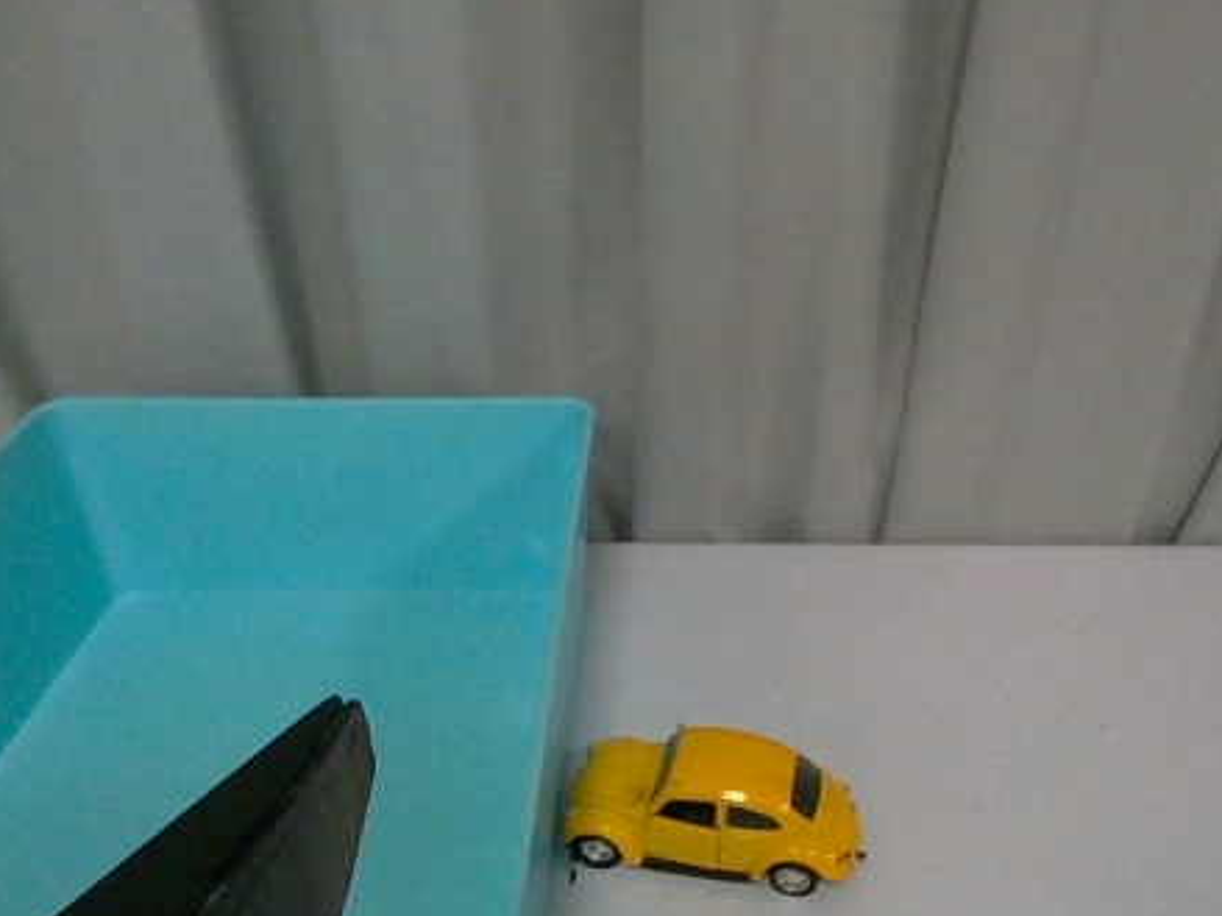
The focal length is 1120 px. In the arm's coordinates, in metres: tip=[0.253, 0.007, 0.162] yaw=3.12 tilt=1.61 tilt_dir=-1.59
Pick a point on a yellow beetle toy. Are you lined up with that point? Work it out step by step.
Yellow beetle toy: at (716, 803)
Where the gripper would land if lowered vertically: below the picture
Offset right in the picture ≈ 0.002 m
Offset up in the picture ≈ 0.203 m
Picture right, in the arm's axes = (cos(yaw), sin(yaw)) = (cos(3.12), sin(3.12)) = (-1.000, 0.022)
Picture up, in the arm's axes = (-sin(yaw), cos(yaw)) = (-0.022, -1.000)
Move = offset right * picture right + offset up * picture up = 0.002 * (-1.000, 0.022) + 0.203 * (-0.022, -1.000) = (-0.006, -0.203) m
Target = tip + move = (0.253, 0.007) + (-0.006, -0.203) = (0.247, -0.196) m
Length of the move = sqrt((-0.006)^2 + (-0.203)^2) = 0.203 m
Lined up (within 0.02 m)? 0.203 >= 0.02, so no
